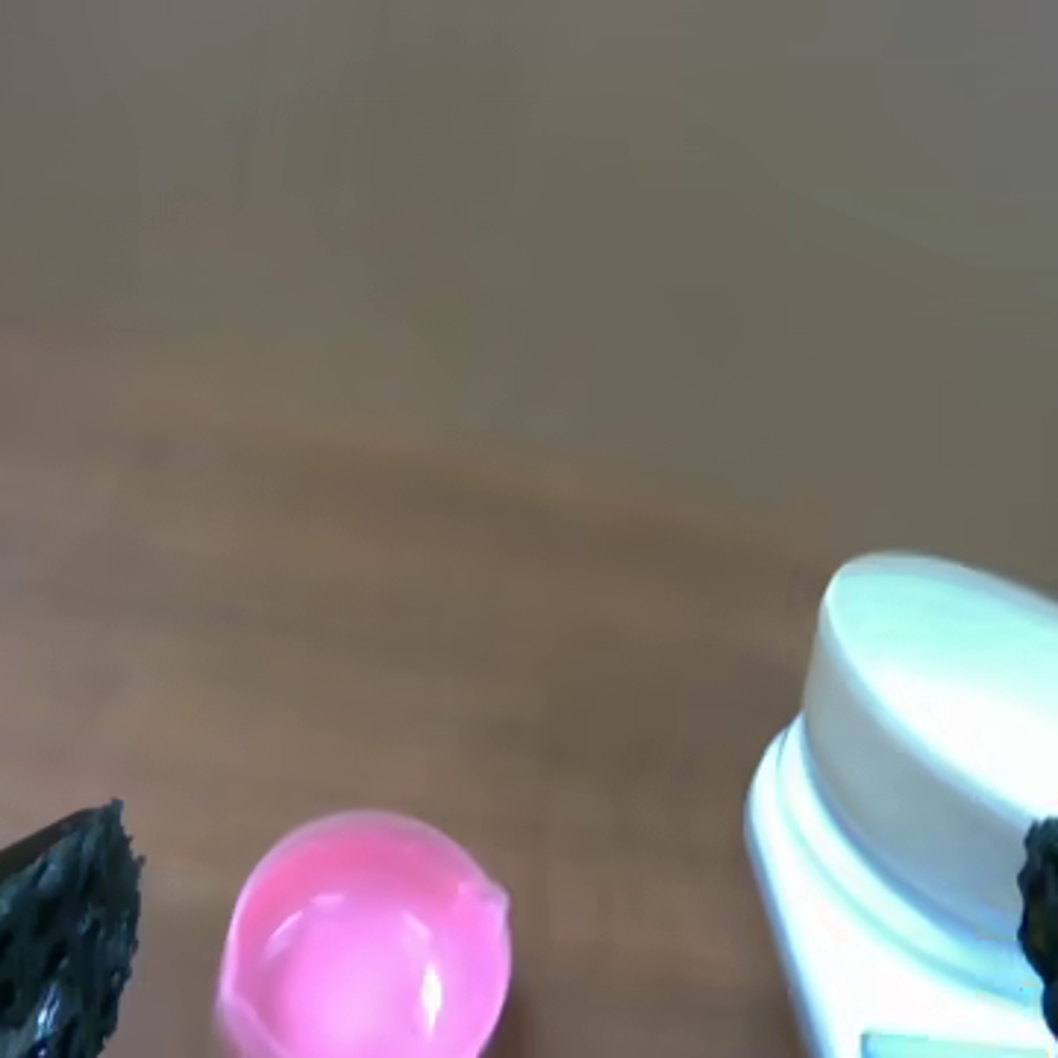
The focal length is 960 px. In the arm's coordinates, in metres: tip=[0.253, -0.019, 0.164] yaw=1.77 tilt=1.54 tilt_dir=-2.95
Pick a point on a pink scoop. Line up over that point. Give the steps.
Pink scoop: pixel (368, 936)
Going straight down, the gripper lands: below the image
Offset right in the image ≈ -0.017 m
Offset up in the image ≈ 0.116 m
Image right, in the arm's axes = (cos(yaw), sin(yaw)) = (cos(1.77), sin(1.77)) = (-0.198, 0.980)
Image up, in the arm's axes = (-sin(yaw), cos(yaw)) = (-0.980, -0.198)
Move = offset right * image right + offset up * image up = -0.017 * (-0.198, 0.980) + 0.116 * (-0.980, -0.198) = (-0.110, -0.040) m
Goal = tip + move = (0.253, -0.019) + (-0.110, -0.040) = (0.143, -0.059) m
Length of the move = sqrt((-0.110)^2 + (-0.040)^2) = 0.117 m
Already lined up (within 0.02 m)? 0.117 >= 0.02, so no
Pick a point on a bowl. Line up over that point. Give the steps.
Bowl: pixel (994, 718)
Going straight down, the gripper lands: below the image
Offset right in the image ≈ 0.217 m
Offset up in the image ≈ 0.254 m
Image right, in the arm's axes = (cos(yaw), sin(yaw)) = (cos(1.77), sin(1.77)) = (-0.198, 0.980)
Image up, in the arm's axes = (-sin(yaw), cos(yaw)) = (-0.980, -0.198)
Move = offset right * image right + offset up * image up = 0.217 * (-0.198, 0.980) + 0.254 * (-0.980, -0.198) = (-0.292, 0.162) m
Goal = tip + move = (0.253, -0.019) + (-0.292, 0.162) = (-0.039, 0.143) m
Length of the move = sqrt((-0.292)^2 + 0.162^2) = 0.334 m
Already lined up (within 0.02 m)? 0.334 >= 0.02, so no
